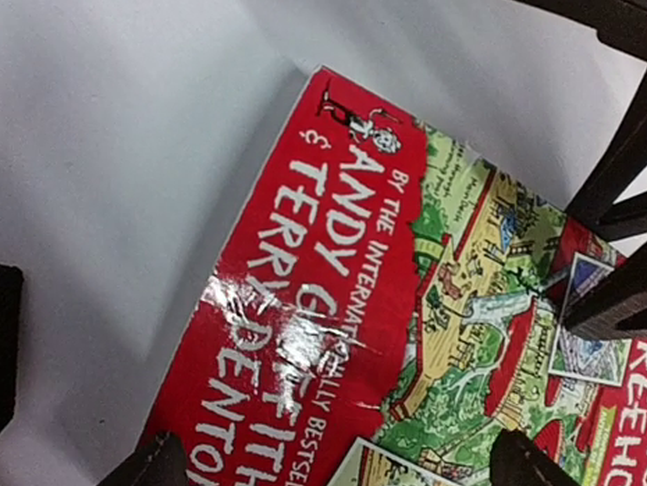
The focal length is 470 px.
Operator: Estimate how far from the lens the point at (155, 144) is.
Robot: 12.0 centimeters.
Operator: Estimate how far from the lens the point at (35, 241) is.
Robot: 11.1 centimeters.
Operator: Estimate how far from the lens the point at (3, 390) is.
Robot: 10.1 centimeters.
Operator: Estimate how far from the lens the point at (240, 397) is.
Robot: 10.8 centimeters.
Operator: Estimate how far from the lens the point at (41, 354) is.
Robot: 10.9 centimeters.
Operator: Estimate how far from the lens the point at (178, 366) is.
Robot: 10.4 centimeters.
